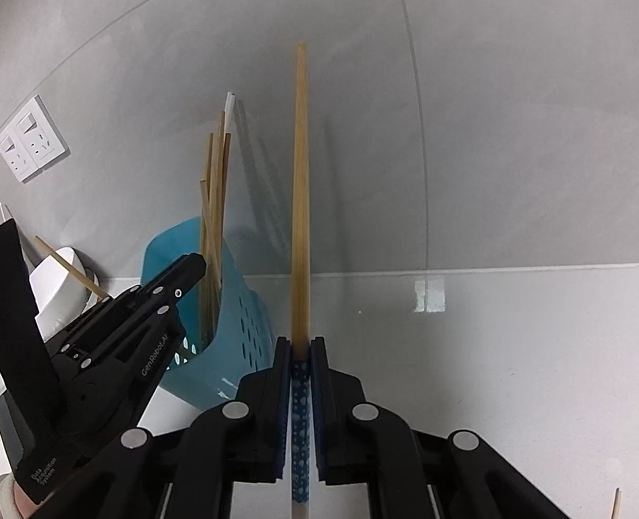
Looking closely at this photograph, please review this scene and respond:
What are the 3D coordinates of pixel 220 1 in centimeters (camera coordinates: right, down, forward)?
(-6.9, -19.0, 17.3)

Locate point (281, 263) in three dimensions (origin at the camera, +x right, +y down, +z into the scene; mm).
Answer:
(-44, 5, 379)

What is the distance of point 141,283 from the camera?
0.256 meters

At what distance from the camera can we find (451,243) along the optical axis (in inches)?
12.29

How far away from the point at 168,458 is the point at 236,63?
0.829 ft

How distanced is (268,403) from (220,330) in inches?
5.06

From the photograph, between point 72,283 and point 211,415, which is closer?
point 211,415

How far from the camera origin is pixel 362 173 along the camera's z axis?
0.897ft

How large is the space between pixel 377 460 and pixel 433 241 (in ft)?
0.920

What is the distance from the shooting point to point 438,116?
8.69 inches

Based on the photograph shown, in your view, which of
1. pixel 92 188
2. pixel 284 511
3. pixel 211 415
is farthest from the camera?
pixel 92 188

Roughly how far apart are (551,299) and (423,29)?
0.935ft

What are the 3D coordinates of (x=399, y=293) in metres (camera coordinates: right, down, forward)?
(0.086, 0.036, 0.337)

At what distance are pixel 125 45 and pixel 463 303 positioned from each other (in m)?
0.407

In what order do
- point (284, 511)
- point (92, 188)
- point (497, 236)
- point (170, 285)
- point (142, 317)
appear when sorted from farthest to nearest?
point (92, 188) > point (497, 236) > point (284, 511) > point (170, 285) > point (142, 317)

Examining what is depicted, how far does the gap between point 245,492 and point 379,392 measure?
0.153m

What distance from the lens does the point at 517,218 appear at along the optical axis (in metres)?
0.272

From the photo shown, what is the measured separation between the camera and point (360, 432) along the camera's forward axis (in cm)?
7.4

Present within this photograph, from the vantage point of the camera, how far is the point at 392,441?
0.219ft

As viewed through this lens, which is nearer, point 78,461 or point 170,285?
point 78,461

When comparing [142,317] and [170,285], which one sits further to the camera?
[170,285]

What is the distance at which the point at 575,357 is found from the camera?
232 millimetres

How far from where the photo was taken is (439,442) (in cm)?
7.2
